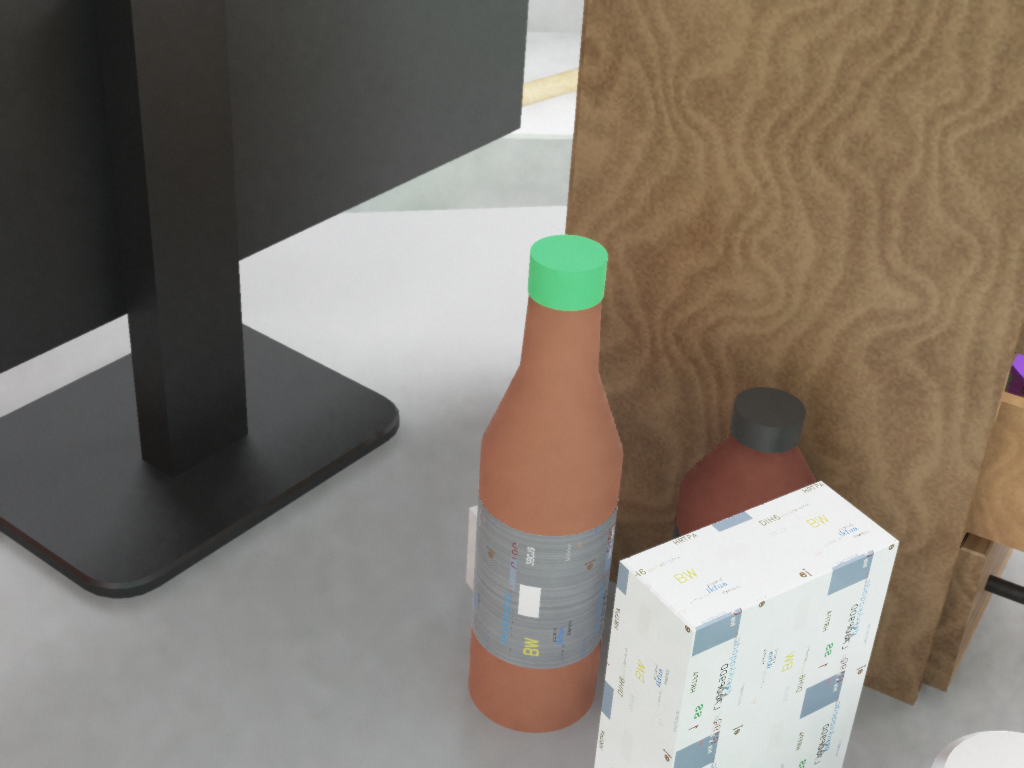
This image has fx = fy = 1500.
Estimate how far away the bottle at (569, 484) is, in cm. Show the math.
Physical size ~ 5.9 cm
Edge pixels: (479, 479), (619, 488)
Apparent size = sqrt((619 - 479)**2 + (488 - 479)**2) = 140 px
Distance = focal length * physical size / apparent size = 1500 * 5.9 / 140 = 63.2 cm
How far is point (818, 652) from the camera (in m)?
0.525
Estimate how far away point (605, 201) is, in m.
0.663
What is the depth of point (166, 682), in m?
0.693
